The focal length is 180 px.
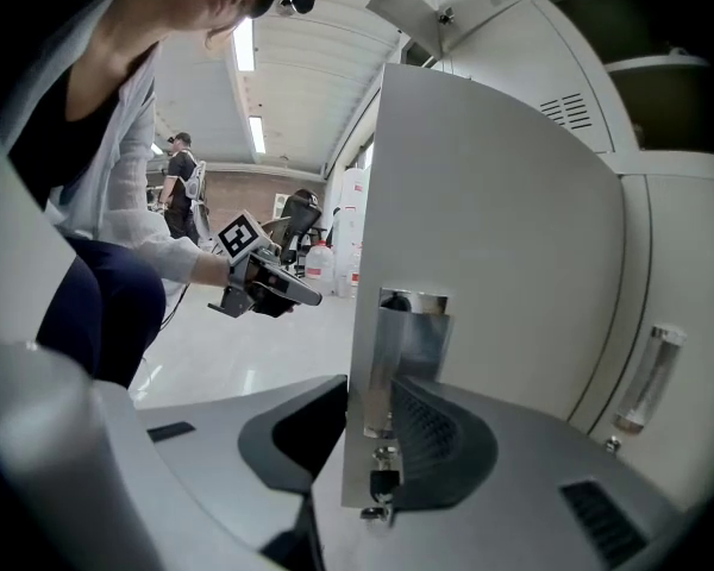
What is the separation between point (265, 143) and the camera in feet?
10.466

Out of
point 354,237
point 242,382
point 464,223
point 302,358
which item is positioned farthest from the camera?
point 354,237

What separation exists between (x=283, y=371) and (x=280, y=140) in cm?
454.0

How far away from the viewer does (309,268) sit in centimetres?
162.0

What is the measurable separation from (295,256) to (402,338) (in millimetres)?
2003

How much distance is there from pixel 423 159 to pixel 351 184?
1.891 metres

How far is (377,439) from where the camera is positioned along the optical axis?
0.367ft

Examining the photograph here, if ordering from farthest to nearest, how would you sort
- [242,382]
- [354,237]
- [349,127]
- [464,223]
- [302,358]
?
[349,127]
[354,237]
[302,358]
[242,382]
[464,223]

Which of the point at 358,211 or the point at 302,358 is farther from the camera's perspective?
the point at 358,211

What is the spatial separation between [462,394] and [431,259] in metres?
0.075

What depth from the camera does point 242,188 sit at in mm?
4013

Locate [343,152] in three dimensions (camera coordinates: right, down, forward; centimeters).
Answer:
(-31.5, -276.6, 328.4)

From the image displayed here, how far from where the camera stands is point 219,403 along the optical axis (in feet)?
0.179

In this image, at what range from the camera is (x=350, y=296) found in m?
1.550

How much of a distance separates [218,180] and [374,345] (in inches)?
231.25

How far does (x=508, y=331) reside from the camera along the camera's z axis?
96 millimetres

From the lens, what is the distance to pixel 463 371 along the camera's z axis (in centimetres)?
9.9

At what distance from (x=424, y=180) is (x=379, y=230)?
0.044 metres

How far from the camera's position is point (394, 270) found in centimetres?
10.6

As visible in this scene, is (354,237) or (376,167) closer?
(376,167)

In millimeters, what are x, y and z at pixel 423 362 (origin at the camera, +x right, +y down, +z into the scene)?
(41, 48, 102)

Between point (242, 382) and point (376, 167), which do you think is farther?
point (242, 382)

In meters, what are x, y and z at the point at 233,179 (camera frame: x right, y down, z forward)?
(-3.265, -2.800, 3.887)
